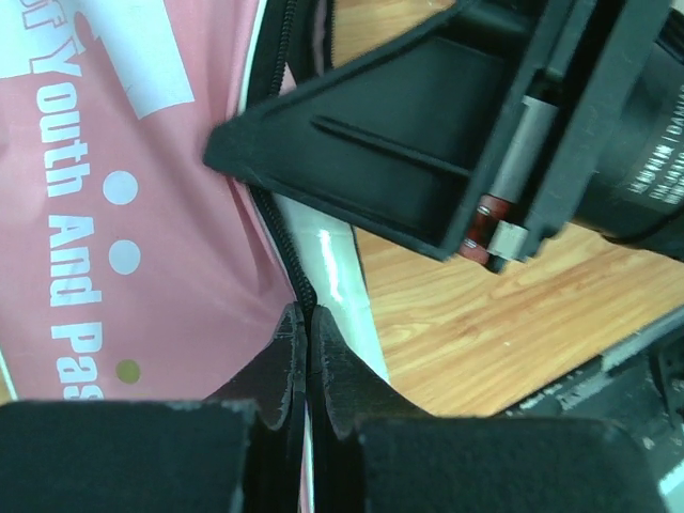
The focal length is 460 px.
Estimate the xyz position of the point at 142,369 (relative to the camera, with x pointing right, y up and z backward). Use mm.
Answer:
(-81, -46, -181)

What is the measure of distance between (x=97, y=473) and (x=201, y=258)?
0.154 m

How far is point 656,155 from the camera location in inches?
5.13

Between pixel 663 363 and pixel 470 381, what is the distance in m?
0.187

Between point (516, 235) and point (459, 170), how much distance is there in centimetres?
2.3

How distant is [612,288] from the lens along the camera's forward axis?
14.12 inches

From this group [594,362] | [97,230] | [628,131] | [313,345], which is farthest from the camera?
[594,362]

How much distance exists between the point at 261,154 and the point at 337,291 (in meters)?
0.049

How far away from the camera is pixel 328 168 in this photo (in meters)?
0.141

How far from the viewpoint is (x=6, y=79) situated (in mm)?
165

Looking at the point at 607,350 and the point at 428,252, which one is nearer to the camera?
the point at 428,252

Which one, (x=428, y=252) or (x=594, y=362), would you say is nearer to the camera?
(x=428, y=252)

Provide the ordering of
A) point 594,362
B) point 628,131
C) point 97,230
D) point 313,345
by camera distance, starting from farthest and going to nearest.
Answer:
1. point 594,362
2. point 97,230
3. point 628,131
4. point 313,345

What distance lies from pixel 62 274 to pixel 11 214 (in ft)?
0.097

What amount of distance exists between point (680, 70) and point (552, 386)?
0.245m

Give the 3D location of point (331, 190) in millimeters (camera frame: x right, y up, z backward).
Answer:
(-3, 20, -142)

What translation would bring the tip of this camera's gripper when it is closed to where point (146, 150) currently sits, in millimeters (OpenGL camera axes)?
(-63, 59, -21)

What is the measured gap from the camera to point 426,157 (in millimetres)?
131

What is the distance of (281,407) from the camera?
0.072 metres

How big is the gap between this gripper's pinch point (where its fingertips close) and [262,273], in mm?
39

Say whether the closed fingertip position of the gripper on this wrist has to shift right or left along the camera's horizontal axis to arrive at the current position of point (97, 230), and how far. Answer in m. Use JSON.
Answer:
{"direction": "left", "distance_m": 0.084}

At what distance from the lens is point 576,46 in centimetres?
12.2

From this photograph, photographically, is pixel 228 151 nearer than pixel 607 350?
Yes

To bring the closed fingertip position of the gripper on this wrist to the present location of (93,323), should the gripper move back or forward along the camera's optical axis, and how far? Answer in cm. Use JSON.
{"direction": "forward", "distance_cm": 2.6}

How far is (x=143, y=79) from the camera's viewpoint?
0.162 m

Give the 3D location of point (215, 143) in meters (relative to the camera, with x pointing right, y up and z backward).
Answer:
(-0.040, 0.035, -0.142)

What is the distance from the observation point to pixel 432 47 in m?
0.131
